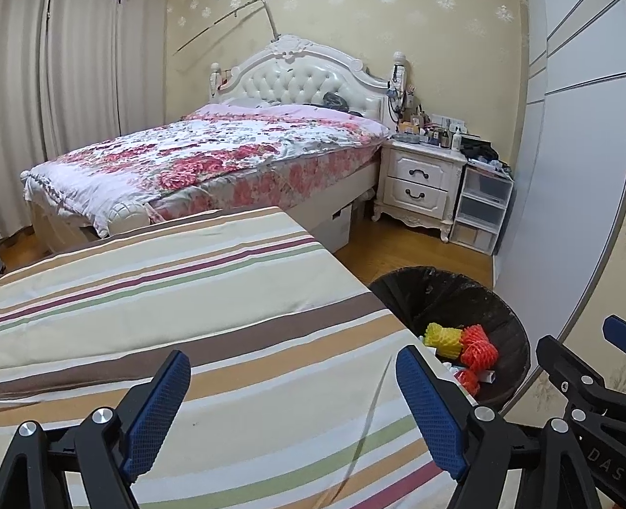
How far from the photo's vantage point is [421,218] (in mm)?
1832

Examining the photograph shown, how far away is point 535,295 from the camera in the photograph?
71.3cm

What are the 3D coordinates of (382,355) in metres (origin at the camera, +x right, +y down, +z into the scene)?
(0.060, 0.085, 0.240)

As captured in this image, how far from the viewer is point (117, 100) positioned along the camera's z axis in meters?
2.189

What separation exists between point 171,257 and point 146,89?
314.1 cm

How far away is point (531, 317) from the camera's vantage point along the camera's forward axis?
2.237 feet

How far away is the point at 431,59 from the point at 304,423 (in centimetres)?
232.9

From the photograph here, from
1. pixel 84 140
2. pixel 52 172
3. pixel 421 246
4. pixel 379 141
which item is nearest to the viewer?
pixel 52 172

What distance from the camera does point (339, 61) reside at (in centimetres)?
195.6

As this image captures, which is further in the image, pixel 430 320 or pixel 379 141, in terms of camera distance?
pixel 379 141

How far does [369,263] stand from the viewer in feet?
5.124

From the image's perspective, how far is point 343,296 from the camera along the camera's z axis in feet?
1.004

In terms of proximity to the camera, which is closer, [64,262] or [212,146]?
[64,262]

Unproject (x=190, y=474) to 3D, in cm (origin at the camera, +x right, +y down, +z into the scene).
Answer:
(-7.7, 14.1, 14.1)

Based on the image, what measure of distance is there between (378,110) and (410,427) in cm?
221.3

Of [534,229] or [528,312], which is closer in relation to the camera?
[528,312]

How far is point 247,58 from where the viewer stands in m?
2.347

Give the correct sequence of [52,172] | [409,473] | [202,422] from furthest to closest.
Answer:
[52,172]
[202,422]
[409,473]

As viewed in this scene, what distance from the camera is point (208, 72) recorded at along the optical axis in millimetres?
2591

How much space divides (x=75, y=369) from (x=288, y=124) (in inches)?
64.42

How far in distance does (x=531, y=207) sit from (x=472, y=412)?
1316 mm

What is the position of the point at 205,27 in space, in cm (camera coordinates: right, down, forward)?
(-105.0, -238.4, 226.8)

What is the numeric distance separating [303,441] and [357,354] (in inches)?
3.58
